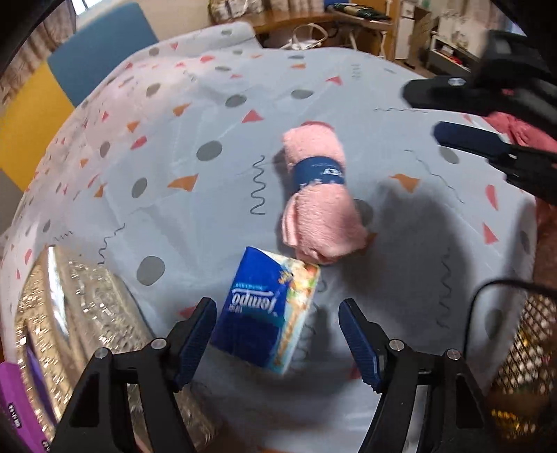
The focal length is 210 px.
From where the picture was taken, the spot at pixel [100, 226] is about 0.201 metres away.
The straight-line distance between the spot at pixel [276, 215] and the spot at pixel [257, 229] is 0.020 metres.
A straight line from the spot at pixel [234, 368] to the spot at pixel [212, 374] would be 0.018 metres long.
